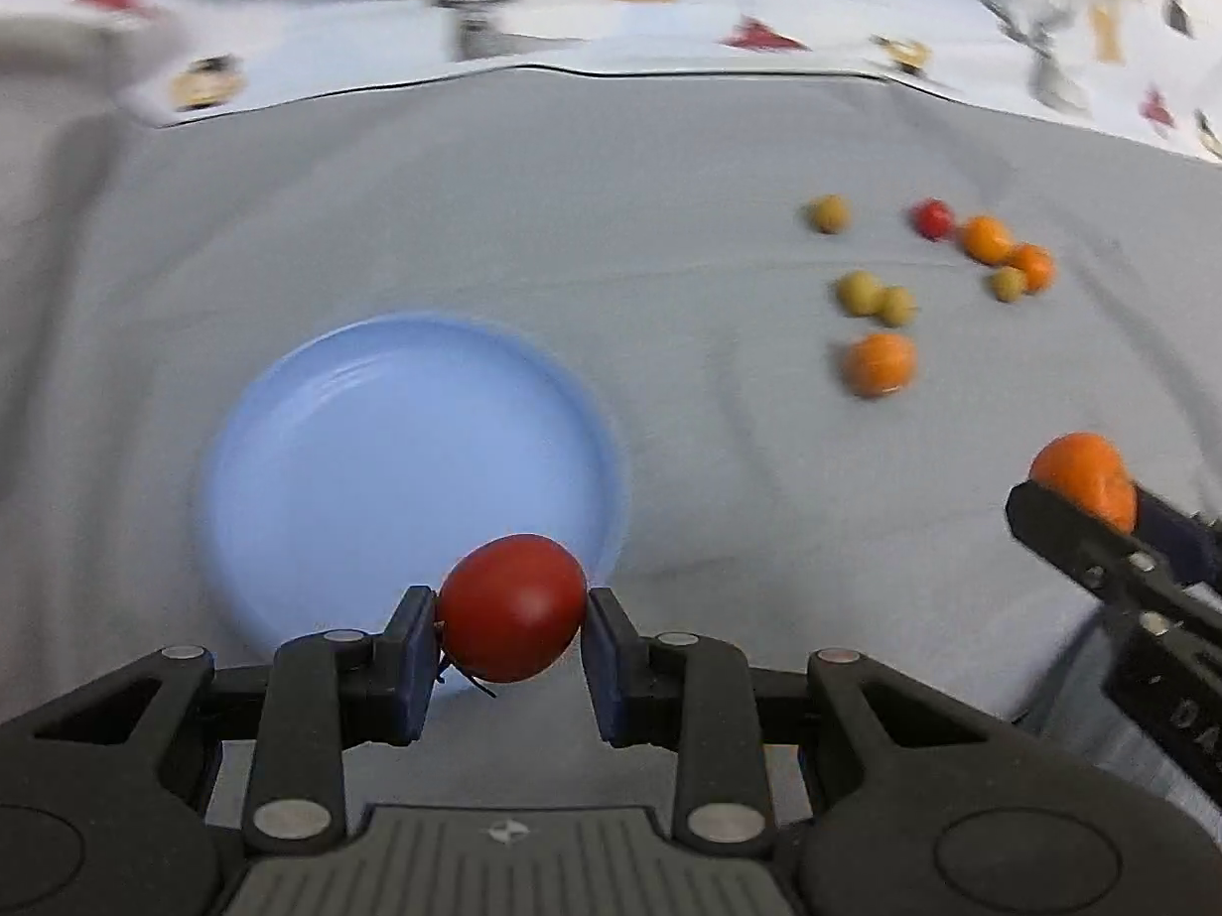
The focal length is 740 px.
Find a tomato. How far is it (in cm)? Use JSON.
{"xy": [512, 608], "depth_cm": 13.8}
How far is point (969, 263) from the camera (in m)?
0.465
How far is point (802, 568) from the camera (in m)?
0.344
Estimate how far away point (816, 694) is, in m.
0.088
